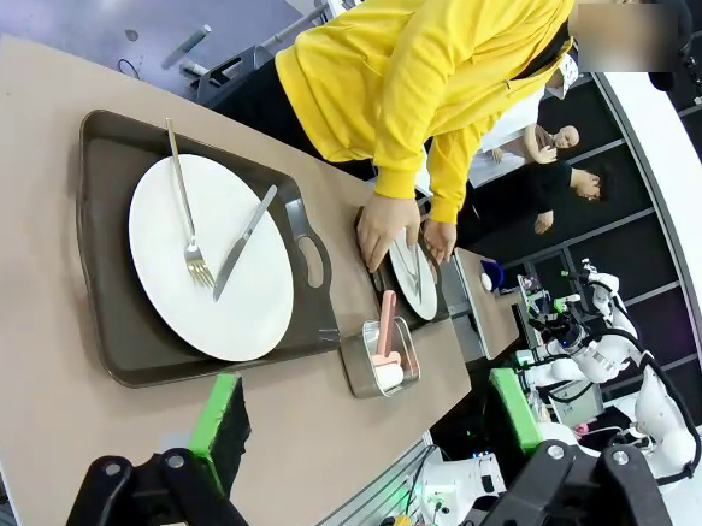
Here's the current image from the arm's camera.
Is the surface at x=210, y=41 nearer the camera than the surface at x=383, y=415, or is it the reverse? surface at x=383, y=415
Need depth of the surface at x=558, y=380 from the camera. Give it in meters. 1.977
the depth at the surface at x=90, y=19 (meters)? 1.406
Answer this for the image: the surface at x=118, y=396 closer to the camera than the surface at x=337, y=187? Yes
